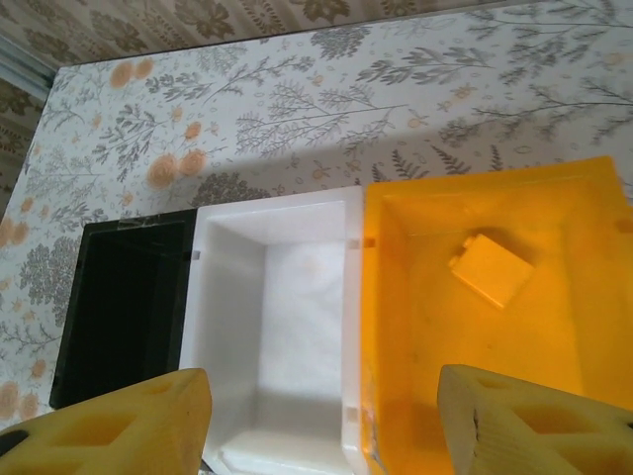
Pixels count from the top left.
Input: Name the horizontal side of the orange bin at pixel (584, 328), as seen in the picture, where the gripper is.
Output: Left.
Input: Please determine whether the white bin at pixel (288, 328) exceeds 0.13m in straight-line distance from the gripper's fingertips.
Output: Yes.
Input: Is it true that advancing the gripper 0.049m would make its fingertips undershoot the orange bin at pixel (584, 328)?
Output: Yes.
